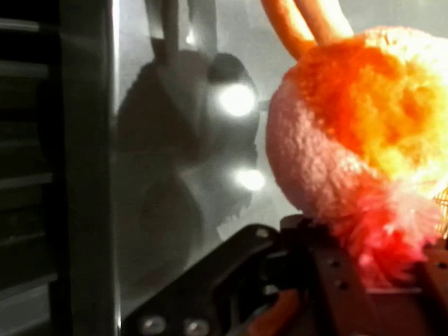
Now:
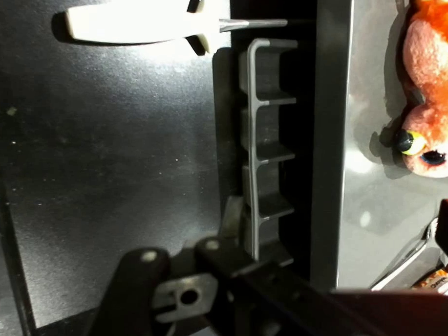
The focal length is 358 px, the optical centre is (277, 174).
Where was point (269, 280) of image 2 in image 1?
on the gripper
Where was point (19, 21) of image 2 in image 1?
out of view
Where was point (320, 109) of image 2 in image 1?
[69, 208]
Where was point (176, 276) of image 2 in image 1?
on the gripper
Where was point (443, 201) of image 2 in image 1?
moved
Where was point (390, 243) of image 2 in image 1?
out of view
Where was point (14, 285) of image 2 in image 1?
out of view
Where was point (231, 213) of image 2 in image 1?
on the gripper
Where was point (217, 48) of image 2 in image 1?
out of view
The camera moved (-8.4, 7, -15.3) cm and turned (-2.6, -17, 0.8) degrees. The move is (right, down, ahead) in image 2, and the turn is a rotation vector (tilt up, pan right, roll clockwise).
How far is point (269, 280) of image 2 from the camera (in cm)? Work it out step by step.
In image 1: it moves with the camera, so can't triangulate
Estimated depth ≈ 9.0 cm
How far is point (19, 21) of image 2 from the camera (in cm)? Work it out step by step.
In image 1: out of view, so can't triangulate
Estimated depth ≈ 26.7 cm
